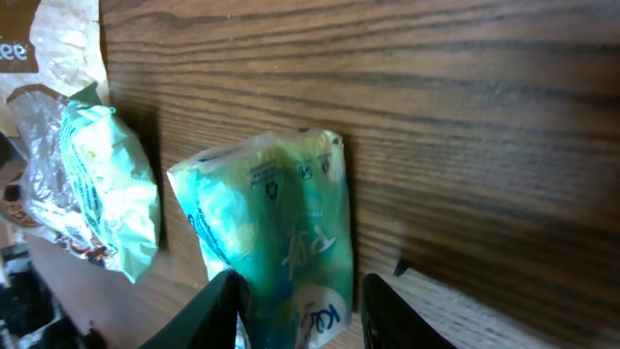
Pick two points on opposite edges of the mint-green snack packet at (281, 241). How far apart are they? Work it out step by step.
Real size ≈ 4.8 cm
Edges: (200, 249), (349, 235)
Size in the image = √((349 − 200)² + (249 − 235)²) = 150 px
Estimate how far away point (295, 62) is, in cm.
11.4
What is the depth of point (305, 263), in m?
0.10
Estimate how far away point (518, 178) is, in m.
0.08
